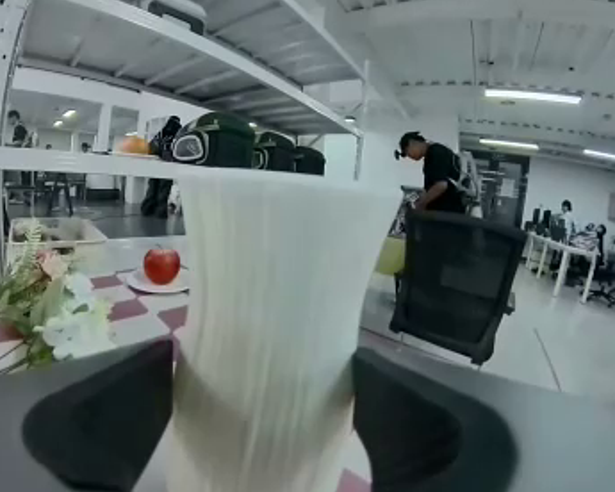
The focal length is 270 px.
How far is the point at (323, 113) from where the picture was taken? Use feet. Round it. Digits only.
4
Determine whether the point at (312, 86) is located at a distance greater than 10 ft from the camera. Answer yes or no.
no
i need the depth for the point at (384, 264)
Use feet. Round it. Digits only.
8
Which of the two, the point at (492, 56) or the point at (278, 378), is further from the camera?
point at (492, 56)
